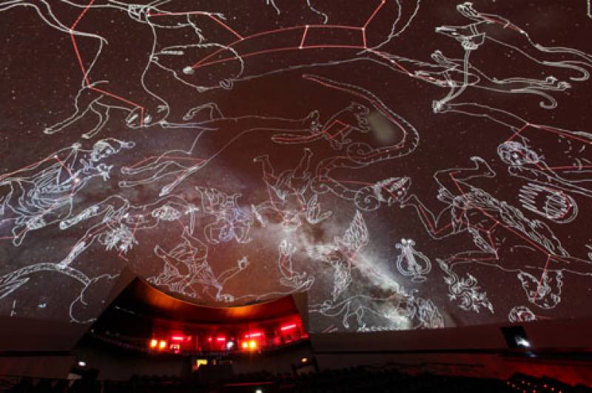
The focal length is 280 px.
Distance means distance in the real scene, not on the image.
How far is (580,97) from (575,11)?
1.38 meters

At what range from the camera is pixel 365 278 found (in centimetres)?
1023

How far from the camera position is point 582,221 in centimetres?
561

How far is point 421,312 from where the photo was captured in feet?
33.1

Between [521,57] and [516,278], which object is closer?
[521,57]

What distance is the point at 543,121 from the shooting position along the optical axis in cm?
450

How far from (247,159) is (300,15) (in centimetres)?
379

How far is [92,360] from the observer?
11.7m

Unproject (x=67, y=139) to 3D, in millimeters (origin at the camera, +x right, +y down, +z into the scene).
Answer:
(-4254, -1069, 5156)

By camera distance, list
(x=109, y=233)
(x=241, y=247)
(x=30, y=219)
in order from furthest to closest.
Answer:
(x=241, y=247), (x=109, y=233), (x=30, y=219)

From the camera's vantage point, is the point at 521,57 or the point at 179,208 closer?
the point at 521,57

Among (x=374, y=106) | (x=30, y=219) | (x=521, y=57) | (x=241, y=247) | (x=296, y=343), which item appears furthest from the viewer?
(x=296, y=343)

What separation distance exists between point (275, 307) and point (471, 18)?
1562cm

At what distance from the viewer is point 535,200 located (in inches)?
232

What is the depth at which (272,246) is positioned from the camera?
9898 mm

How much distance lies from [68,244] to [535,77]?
35.9 ft

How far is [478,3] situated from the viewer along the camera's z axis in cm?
329

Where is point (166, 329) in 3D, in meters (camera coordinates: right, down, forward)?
(-7.55, 7.77, 16.09)

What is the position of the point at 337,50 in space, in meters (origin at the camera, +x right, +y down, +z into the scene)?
(0.63, -2.21, 4.19)

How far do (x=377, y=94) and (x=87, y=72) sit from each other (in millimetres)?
4602

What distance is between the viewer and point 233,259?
397 inches

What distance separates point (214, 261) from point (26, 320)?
18.1 feet

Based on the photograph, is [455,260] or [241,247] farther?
[241,247]
